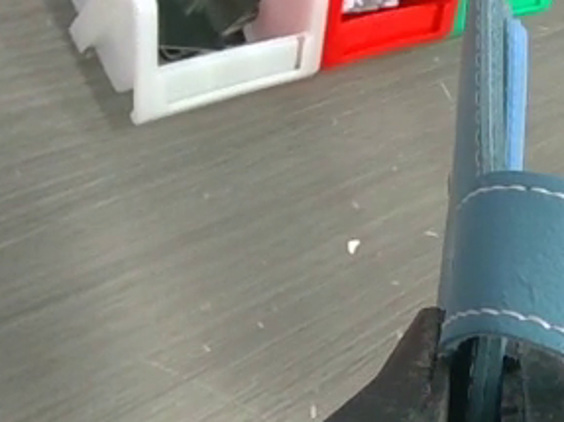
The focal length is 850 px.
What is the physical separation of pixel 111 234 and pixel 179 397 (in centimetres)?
9.1

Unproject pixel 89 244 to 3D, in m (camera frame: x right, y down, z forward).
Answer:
(-0.093, 0.017, 0.459)

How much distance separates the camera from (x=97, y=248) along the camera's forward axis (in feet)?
1.51

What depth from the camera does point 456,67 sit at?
24.59 inches

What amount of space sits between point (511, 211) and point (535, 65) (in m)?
0.61

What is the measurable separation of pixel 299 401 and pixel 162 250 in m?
0.11

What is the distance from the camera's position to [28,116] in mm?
464

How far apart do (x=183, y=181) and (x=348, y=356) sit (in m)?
0.14

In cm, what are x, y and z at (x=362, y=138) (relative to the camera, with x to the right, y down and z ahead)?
(5.4, -4.8, 56.2)

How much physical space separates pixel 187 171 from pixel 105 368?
11.6 cm

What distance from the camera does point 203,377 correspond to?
0.47 meters

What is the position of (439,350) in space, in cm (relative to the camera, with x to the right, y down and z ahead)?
(2.1, 1.9, 11.4)

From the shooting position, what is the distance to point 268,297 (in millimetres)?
498

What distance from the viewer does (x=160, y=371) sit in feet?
1.50

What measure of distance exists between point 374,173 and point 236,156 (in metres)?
0.10

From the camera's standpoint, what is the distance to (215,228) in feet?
1.62

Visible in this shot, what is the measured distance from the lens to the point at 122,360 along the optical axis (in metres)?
0.45

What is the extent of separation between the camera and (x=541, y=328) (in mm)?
88
